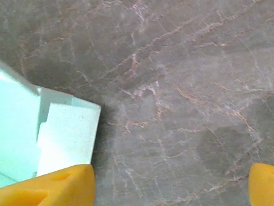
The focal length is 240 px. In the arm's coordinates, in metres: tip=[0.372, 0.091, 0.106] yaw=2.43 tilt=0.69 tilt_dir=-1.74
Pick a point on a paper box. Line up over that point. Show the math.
Paper box: at (63, 135)
Where the gripper would land: (219, 146)
Offset right in the image ~ -0.112 m
Offset up in the image ~ 0.007 m
Image right, in the arm's axes = (cos(yaw), sin(yaw)) = (cos(2.43), sin(2.43)) = (-0.757, 0.653)
Image up, in the arm's axes = (-sin(yaw), cos(yaw)) = (-0.653, -0.757)
Move = offset right * image right + offset up * image up = -0.112 * (-0.757, 0.653) + 0.007 * (-0.653, -0.757) = (0.080, -0.078) m
Target = tip + move = (0.372, 0.091) + (0.080, -0.078) = (0.452, 0.013) m
Distance to move = sqrt(0.080**2 + (-0.078)**2) = 0.112 m
Lined up before the move (within 0.02 m)? 0.112 >= 0.02, so no
